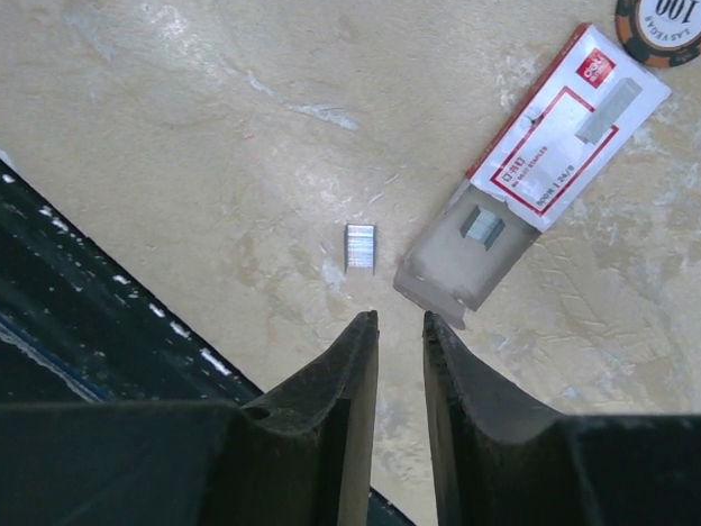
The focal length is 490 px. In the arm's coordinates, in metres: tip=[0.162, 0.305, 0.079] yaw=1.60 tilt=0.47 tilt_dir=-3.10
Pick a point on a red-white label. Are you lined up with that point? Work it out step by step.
Red-white label: at (598, 65)
Where the gripper would land: (399, 266)
Gap right in the image: about 0.069 m
Gap up in the image: about 0.083 m
Image right, in the arm's axes = (cos(yaw), sin(yaw)) = (cos(1.60), sin(1.60)) = (-0.029, 1.000)
Image up, in the arm's axes = (-sin(yaw), cos(yaw)) = (-1.000, -0.029)
Move = gap right * image right + gap up * image up = 0.069 * (-0.029, 1.000) + 0.083 * (-1.000, -0.029) = (-0.085, 0.067) m
New position = tip + move = (0.162, 0.305) + (-0.085, 0.067) = (0.077, 0.372) m
Length of the move = sqrt((-0.085)^2 + 0.067^2) = 0.108 m
Lined up (within 0.02 m)? 0.108 >= 0.02, so no
